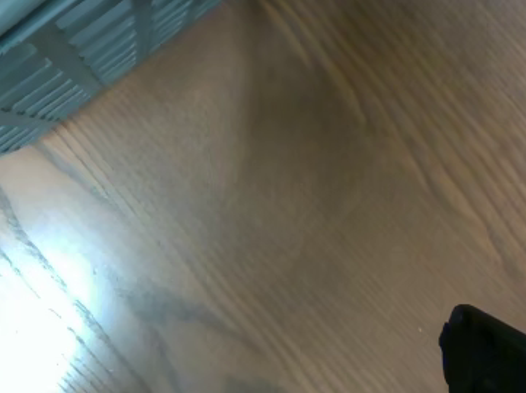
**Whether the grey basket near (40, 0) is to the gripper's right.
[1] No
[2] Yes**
1

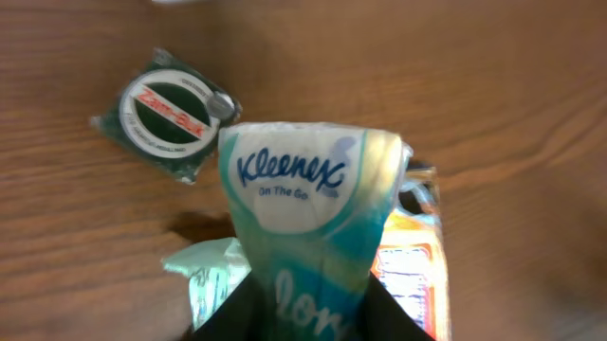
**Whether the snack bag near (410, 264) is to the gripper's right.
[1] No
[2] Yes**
2

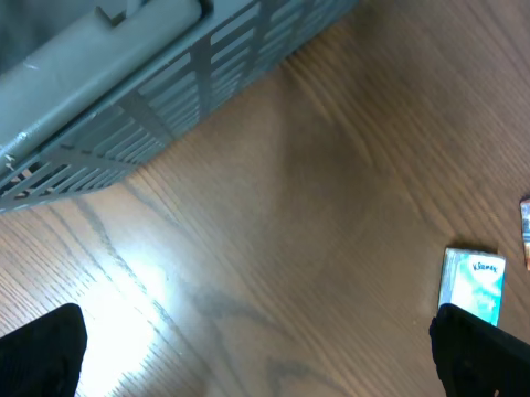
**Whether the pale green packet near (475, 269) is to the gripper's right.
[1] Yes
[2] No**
1

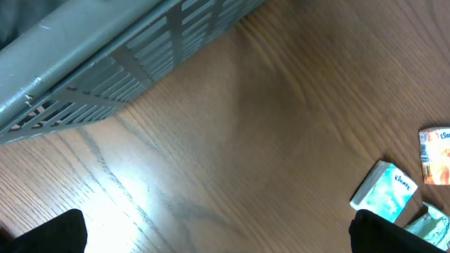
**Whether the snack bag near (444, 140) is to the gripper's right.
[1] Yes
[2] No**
1

